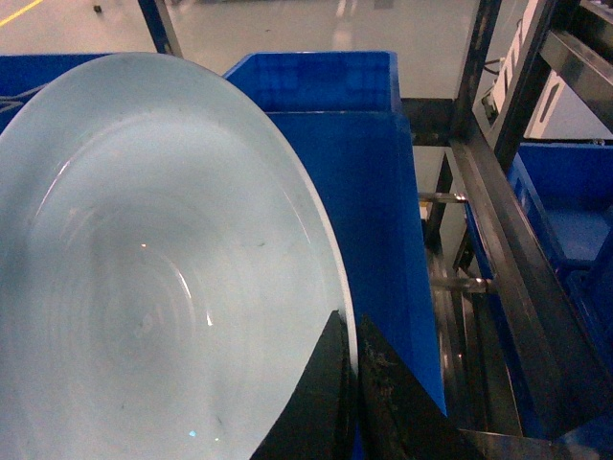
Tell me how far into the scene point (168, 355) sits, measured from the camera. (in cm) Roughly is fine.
13 centimetres.

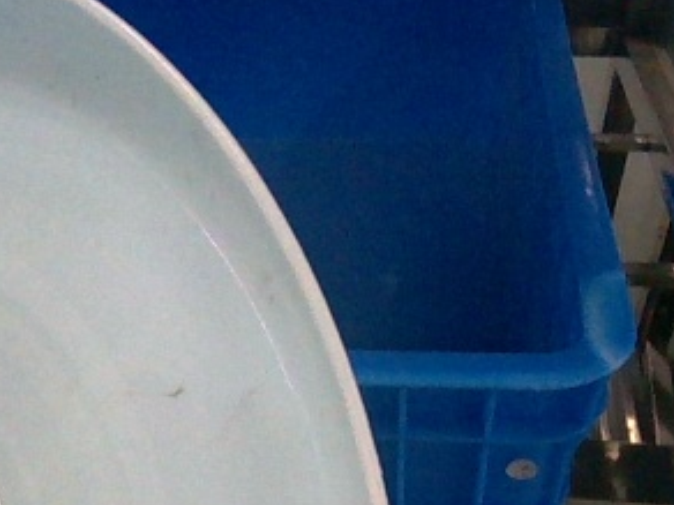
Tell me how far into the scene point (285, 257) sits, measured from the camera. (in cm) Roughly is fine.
9 centimetres.

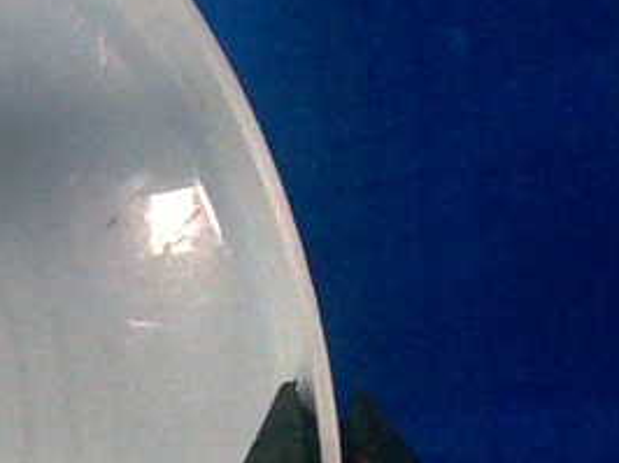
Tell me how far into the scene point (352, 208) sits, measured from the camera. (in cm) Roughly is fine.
37 centimetres.

